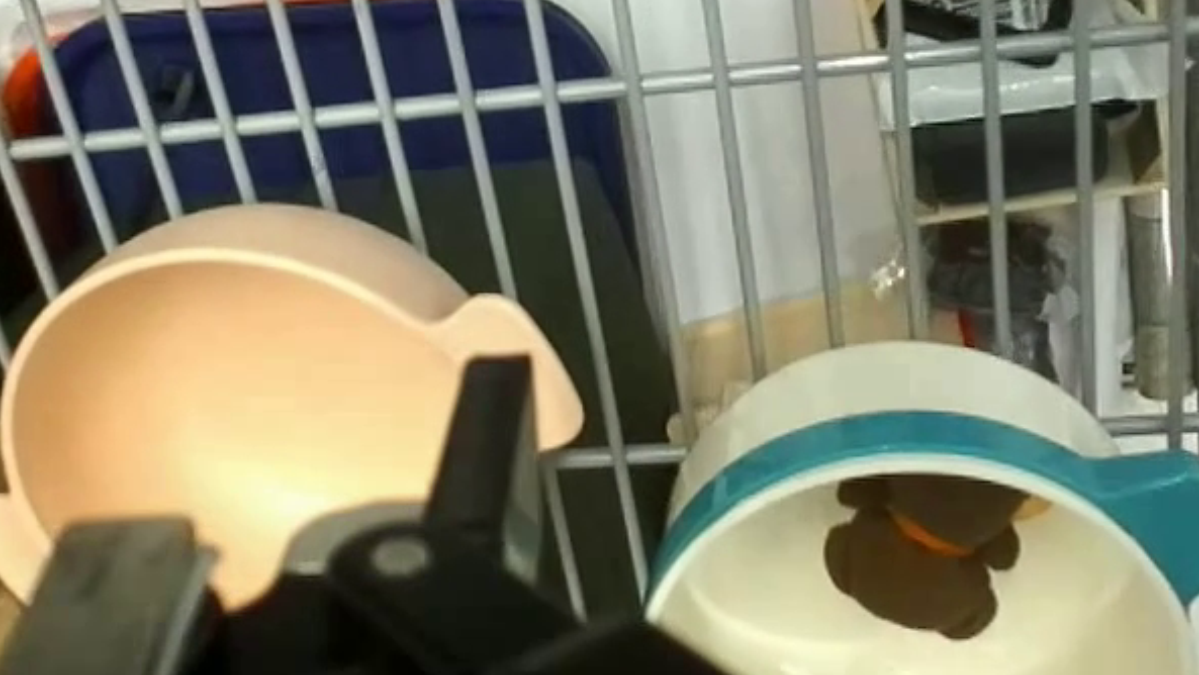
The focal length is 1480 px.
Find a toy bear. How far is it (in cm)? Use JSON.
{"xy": [920, 540], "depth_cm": 34.9}
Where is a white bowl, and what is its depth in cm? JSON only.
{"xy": [894, 405], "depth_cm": 32.6}
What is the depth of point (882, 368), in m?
0.343
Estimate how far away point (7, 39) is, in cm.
77.5
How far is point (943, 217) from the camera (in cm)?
74.5
